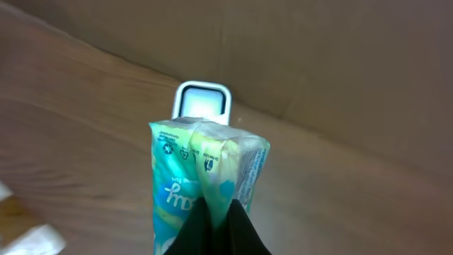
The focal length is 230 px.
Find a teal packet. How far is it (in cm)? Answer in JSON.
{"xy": [209, 155], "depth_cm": 8.5}
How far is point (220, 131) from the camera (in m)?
0.10
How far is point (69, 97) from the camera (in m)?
0.43
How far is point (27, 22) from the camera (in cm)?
51.2
